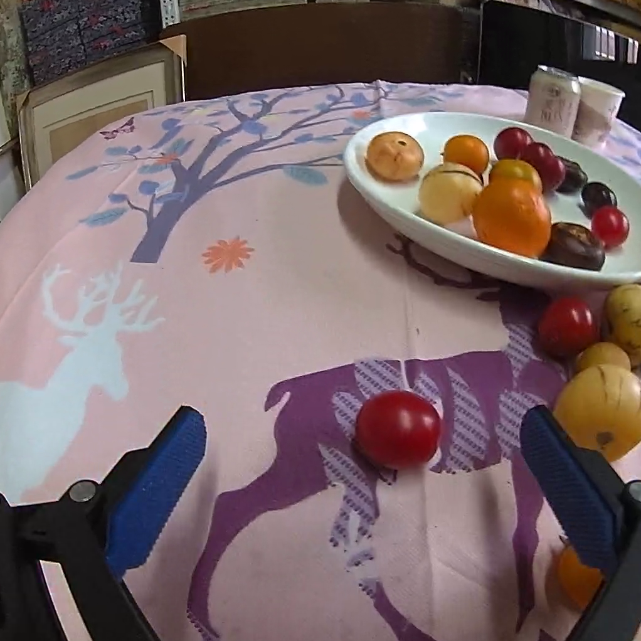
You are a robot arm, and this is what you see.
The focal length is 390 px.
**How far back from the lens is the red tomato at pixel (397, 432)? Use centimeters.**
I'd say 12.6cm.

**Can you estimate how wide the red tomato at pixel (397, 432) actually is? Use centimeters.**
roughly 3.0cm

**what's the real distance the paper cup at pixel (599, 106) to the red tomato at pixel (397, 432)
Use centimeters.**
My estimate is 47.1cm.

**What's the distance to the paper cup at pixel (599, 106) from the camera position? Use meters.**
The camera is 0.367m from the paper cup at pixel (599, 106).

